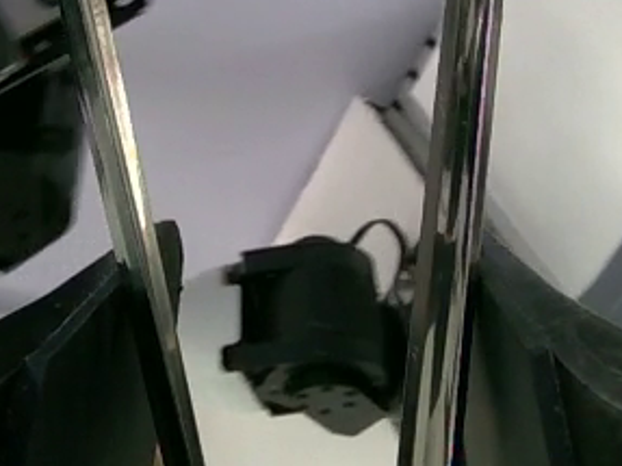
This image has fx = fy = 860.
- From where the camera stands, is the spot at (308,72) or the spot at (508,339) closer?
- The spot at (508,339).
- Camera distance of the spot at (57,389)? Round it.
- ~0.09 m.
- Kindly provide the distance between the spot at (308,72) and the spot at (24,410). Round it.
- ~0.63 m.
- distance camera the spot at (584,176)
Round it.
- ~0.46 m.
